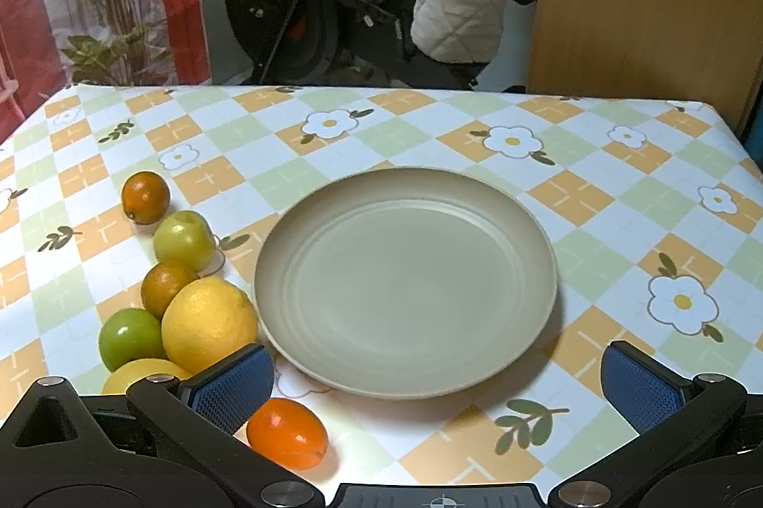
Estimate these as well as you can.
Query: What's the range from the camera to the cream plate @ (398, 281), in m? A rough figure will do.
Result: That's 0.34 m.
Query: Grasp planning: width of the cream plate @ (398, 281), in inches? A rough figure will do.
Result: It measures about 8 in.
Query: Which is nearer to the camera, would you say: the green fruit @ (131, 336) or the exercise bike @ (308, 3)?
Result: The green fruit, by the look of it.
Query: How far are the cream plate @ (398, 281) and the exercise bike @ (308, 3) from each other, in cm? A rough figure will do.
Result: They're about 110 cm apart.
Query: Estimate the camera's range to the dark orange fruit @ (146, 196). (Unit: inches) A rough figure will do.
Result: I'd say 14 in.
